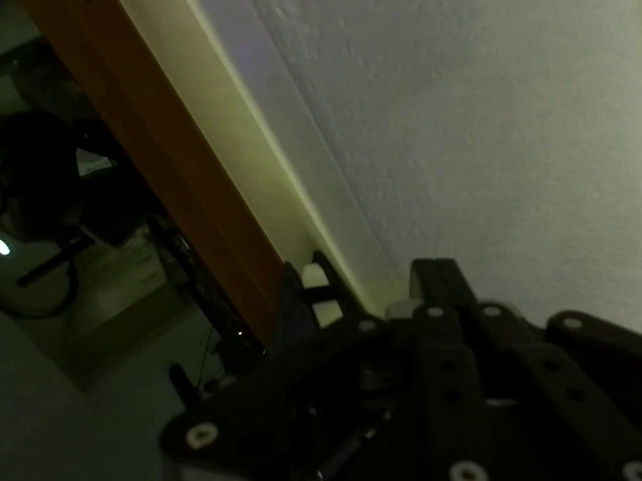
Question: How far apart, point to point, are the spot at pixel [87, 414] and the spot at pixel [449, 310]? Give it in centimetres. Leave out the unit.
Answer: 413.2

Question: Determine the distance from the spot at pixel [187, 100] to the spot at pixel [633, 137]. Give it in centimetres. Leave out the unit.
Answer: 22.1

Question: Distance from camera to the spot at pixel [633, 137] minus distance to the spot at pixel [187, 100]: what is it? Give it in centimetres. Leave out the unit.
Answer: -4.6

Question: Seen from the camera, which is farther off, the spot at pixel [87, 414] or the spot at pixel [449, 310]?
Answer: spot at pixel [87, 414]

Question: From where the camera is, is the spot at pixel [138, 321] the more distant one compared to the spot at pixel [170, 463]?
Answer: yes

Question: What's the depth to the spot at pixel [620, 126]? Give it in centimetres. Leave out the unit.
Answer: 21.4

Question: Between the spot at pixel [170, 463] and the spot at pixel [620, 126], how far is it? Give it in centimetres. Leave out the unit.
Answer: 22.6

